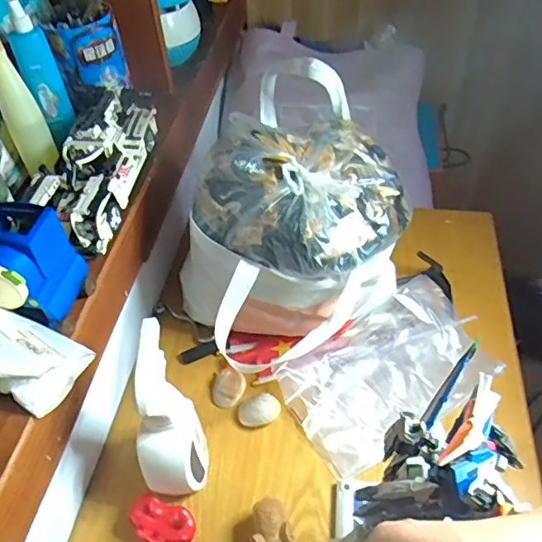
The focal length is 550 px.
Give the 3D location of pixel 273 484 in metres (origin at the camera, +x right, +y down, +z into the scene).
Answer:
(0.003, 0.259, 0.661)

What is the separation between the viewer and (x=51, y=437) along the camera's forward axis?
52.8 cm

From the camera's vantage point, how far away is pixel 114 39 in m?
0.727

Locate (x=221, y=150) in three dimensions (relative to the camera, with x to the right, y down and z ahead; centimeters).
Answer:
(-5.7, -13.9, 63.4)

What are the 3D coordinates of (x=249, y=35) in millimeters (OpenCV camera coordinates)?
(-41, -453, 1053)

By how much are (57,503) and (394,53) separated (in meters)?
1.004

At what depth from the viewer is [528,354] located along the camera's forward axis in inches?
64.35

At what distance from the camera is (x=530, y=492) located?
63.1cm

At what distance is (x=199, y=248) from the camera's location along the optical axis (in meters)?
0.652

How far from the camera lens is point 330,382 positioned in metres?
0.702

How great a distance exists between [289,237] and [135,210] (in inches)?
8.53

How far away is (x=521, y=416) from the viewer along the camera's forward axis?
700 millimetres

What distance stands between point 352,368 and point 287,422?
0.110m

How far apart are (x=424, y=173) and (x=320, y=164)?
22.06 inches

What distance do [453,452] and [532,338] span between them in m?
1.425

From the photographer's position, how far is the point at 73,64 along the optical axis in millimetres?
709

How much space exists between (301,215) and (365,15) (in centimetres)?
81.6

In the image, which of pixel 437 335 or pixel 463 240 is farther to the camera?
pixel 463 240

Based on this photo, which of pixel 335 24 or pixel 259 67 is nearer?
pixel 259 67

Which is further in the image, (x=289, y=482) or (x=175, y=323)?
(x=175, y=323)

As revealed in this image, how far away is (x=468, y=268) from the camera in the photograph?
87.9 cm

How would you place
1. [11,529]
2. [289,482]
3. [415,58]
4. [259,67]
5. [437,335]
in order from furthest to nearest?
1. [415,58]
2. [259,67]
3. [437,335]
4. [289,482]
5. [11,529]

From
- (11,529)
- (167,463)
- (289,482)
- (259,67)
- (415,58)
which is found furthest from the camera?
(415,58)
